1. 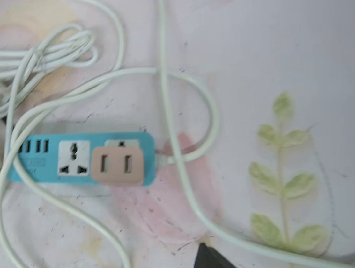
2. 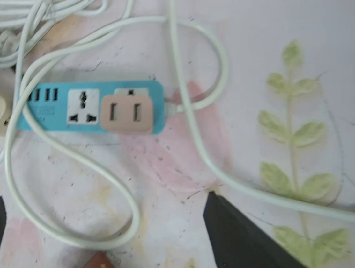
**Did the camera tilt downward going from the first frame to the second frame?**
Yes.

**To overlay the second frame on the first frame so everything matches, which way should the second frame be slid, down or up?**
Down.

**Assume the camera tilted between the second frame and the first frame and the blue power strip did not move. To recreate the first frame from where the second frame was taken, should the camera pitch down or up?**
Up.

